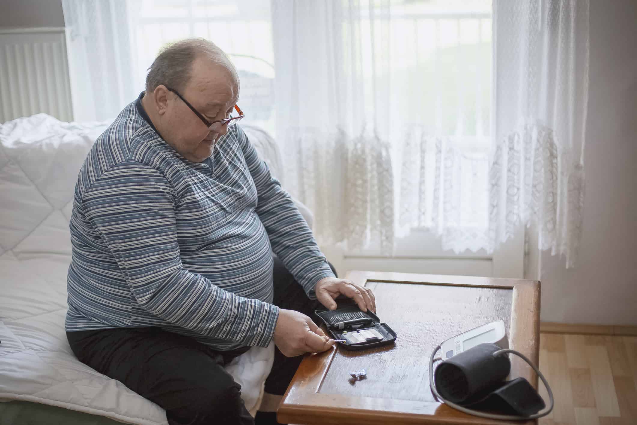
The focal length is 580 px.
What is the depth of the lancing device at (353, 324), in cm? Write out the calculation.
Edge pixels: (328, 327), (372, 321)
Physical span ≈ 8.9 cm
Span in pixels = sqrt((372 - 328)^2 + (327 - 321)^2) = 44 px
Distance from the camera = focal length * physical span / span in pixels = 580 * 8.9 / 44 = 117.3 cm
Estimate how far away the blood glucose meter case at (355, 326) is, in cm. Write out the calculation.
Edge pixels: (338, 298), (390, 344)
Physical span ≈ 13.7 cm
Span in pixels = sqrt((390 - 338)^2 + (344 - 298)^2) = 69 px
Distance from the camera = focal length * physical span / span in pixels = 580 * 13.7 / 69 = 115.2 cm
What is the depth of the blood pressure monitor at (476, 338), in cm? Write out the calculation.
Edge pixels: (436, 356), (508, 342)
Physical span ≈ 12.9 cm
Span in pixels = sqrt((508 - 436)^2 + (356 - 342)^2) = 73 px
Distance from the camera = focal length * physical span / span in pixels = 580 * 12.9 / 73 = 102.5 cm
